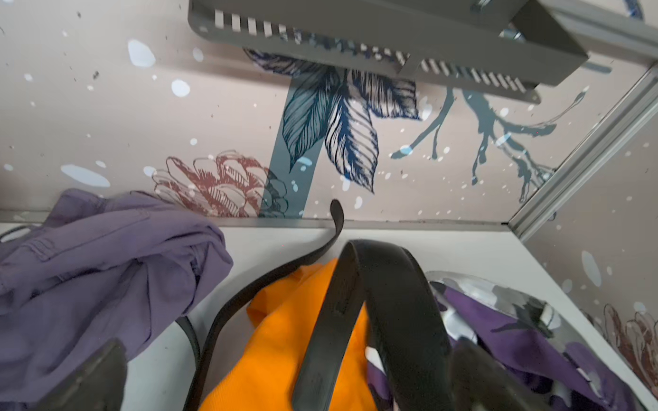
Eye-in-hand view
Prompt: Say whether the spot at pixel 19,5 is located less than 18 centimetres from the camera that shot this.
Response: No

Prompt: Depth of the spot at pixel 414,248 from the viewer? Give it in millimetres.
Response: It's roughly 664 millimetres from the lens.

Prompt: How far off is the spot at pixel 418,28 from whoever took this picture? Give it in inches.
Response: About 10.6 inches.

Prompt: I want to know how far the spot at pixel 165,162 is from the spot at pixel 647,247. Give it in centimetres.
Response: ~85.5 centimetres

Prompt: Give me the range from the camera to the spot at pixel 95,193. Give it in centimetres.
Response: Somewhere near 45.7 centimetres.

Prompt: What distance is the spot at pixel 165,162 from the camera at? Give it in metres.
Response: 0.466 metres from the camera.

